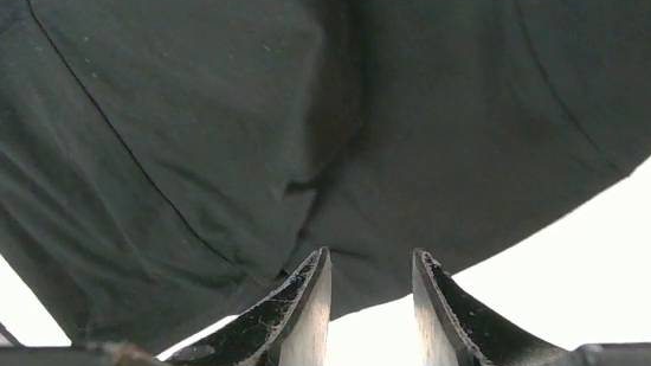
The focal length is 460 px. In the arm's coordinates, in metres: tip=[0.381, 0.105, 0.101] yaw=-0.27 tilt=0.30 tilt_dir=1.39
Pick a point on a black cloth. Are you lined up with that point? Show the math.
Black cloth: pixel (187, 61)
Going straight down, the gripper lands at: (376, 146)
Error right in the image ~ -0.083 m
Error up in the image ~ 0.041 m
Image right, in the arm's axes = (cos(yaw), sin(yaw)) = (cos(-0.27), sin(-0.27)) = (0.964, -0.267)
Image up, in the arm's axes = (-sin(yaw), cos(yaw)) = (0.267, 0.964)
Move = error right * image right + error up * image up = -0.083 * (0.964, -0.267) + 0.041 * (0.267, 0.964) = (-0.069, 0.062) m
New position = tip + move = (0.381, 0.105) + (-0.069, 0.062) = (0.312, 0.167) m
Distance to move = sqrt((-0.069)**2 + 0.062**2) = 0.093 m
Lined up (within 0.02 m)? 0.093 >= 0.02, so no
